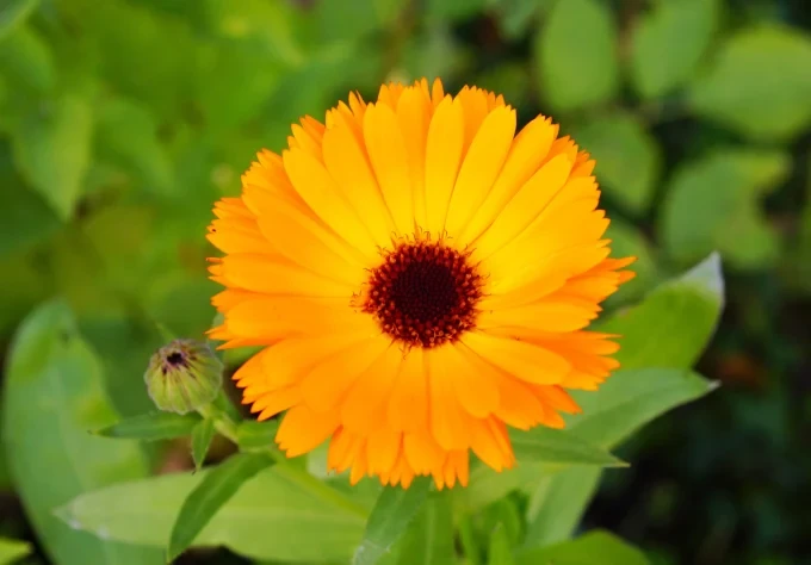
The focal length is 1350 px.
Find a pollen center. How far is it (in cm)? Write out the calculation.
Pixel: (423, 293)
Edges: (359, 298), (481, 289)
Span in pixels = √((481 − 359)² + (298 − 289)²) = 122 px
Actual span ≈ 2.1 cm
Depth = focal length × actual span ÷ span in pixels = 1350 × 2.1 ÷ 122 = 23.2 cm
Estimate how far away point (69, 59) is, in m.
0.289
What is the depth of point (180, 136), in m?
0.311
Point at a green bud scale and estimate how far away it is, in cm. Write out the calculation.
Pixel: (184, 376)
Edges: (149, 393), (218, 359)
Span in pixels = √((218 − 149)² + (393 − 359)²) = 77 px
Actual span ≈ 1.1 cm
Depth = focal length × actual span ÷ span in pixels = 1350 × 1.1 ÷ 77 = 19.3 cm
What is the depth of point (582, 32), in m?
0.317
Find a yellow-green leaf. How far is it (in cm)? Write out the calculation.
Pixel: (724, 208)
Edges: (673, 256), (784, 153)
Span in pixels = √((784 − 673)² + (256 − 153)²) = 151 px
Actual span ≈ 3.6 cm
Depth = focal length × actual span ÷ span in pixels = 1350 × 3.6 ÷ 151 = 32.2 cm
